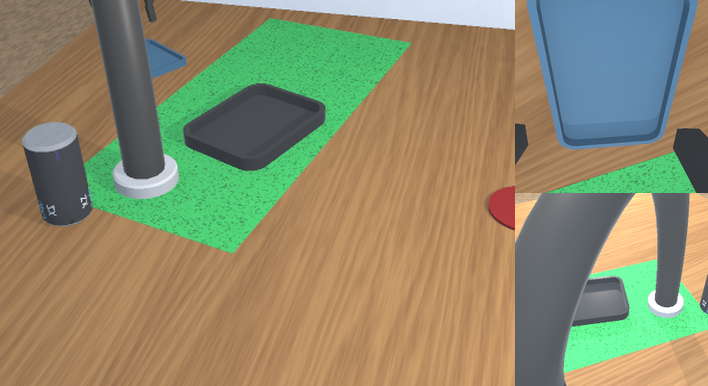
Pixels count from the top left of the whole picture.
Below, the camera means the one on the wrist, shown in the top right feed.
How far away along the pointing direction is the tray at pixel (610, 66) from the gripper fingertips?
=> Approximately 5.9 centimeters
